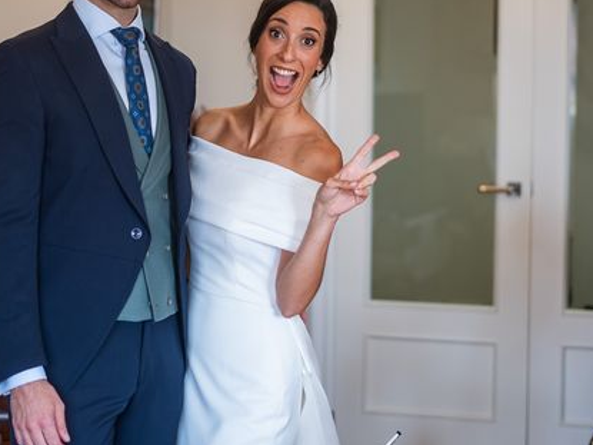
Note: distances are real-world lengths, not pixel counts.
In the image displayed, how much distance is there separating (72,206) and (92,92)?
0.21 m

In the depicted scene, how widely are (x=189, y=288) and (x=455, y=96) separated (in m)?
2.66

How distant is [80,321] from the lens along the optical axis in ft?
7.27

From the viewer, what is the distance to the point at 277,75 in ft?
8.91

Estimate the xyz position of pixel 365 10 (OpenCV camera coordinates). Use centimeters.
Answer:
(28, -87, 512)

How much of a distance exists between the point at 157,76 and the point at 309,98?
2.69 metres

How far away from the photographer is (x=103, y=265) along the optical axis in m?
2.22

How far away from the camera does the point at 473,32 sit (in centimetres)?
508

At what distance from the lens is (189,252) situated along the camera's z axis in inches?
108

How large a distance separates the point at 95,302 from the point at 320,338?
305cm

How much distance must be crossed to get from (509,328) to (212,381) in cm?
267

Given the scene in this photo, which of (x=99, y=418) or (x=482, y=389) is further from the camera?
(x=482, y=389)

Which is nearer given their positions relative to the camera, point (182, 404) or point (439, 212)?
point (182, 404)

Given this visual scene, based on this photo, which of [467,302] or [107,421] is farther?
[467,302]

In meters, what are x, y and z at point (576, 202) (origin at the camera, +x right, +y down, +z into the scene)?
(1.13, -0.08, 5.05)

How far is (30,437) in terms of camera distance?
2180mm

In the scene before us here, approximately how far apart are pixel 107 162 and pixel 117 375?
0.39 meters

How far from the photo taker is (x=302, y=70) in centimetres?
272

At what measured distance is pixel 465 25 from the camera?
5088mm

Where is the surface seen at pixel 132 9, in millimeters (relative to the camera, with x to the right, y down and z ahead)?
(-309, -400, 2339)

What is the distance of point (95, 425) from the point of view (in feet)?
7.39
